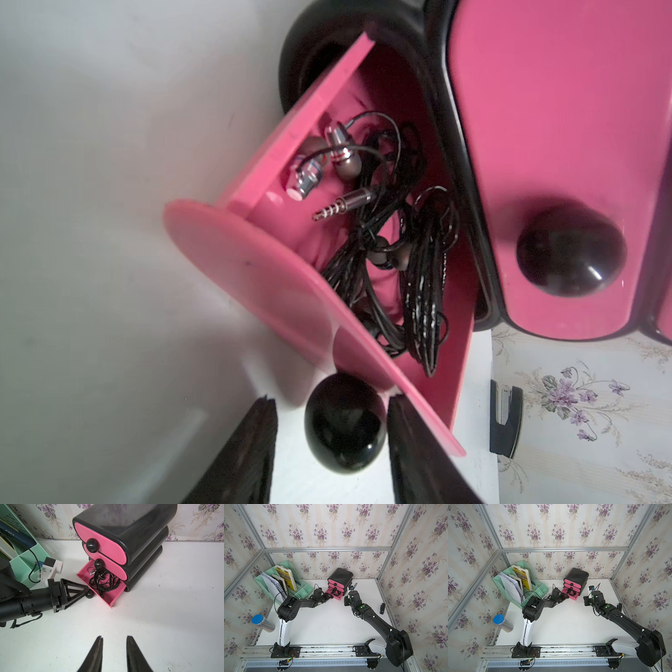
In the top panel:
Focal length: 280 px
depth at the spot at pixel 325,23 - 3.4 inches
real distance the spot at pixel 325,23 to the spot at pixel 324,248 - 2.9 inches
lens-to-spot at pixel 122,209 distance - 2.8 inches
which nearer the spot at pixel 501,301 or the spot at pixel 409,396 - the spot at pixel 409,396
